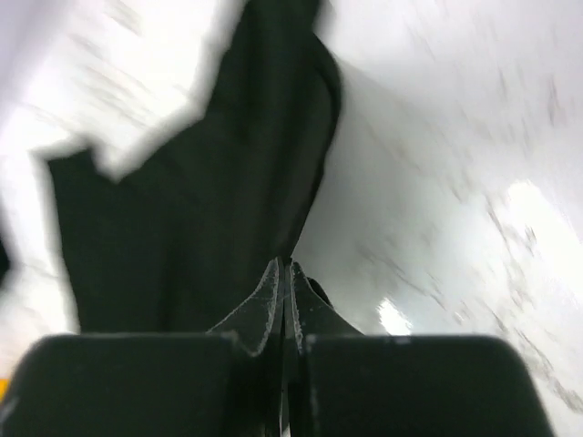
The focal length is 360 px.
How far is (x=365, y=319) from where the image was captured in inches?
12.91

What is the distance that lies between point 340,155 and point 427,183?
0.267ft

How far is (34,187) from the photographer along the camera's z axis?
2.023 feet

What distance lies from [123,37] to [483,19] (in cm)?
42.7

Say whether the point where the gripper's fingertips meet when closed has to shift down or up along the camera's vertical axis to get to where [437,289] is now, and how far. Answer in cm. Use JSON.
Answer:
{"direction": "down", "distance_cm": 3.8}

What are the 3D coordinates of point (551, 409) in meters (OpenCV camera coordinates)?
(0.193, 0.140, 0.260)

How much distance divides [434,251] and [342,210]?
0.286 ft

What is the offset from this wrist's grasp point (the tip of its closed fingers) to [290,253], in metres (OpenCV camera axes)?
(0.002, 0.014, 0.212)

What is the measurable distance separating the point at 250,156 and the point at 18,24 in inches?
15.59

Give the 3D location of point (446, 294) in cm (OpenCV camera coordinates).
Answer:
(12.9, 6.1, 29.0)

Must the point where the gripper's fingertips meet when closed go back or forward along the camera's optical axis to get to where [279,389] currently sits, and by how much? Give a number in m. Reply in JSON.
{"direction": "back", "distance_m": 0.090}

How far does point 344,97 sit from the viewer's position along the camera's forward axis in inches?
12.57

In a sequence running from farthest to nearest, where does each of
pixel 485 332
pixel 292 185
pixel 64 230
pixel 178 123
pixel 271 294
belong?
pixel 64 230 → pixel 178 123 → pixel 292 185 → pixel 485 332 → pixel 271 294

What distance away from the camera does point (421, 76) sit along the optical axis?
0.286 m

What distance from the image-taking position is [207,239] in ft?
1.339

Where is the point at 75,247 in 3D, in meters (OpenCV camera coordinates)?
(-0.333, 0.043, 0.547)

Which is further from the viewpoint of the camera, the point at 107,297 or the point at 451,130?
the point at 107,297

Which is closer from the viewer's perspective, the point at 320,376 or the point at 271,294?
the point at 320,376

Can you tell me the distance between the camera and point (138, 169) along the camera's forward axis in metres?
0.467

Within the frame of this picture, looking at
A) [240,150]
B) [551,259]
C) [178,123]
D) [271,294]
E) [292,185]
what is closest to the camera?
[271,294]

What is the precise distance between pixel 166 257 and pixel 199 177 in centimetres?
11.4

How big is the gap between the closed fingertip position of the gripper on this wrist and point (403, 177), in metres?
0.188

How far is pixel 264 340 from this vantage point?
0.069 meters

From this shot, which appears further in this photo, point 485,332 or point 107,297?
point 107,297

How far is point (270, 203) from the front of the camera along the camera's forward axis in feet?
1.181

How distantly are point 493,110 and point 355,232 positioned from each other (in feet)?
0.475

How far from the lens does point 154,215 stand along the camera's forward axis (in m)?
0.451
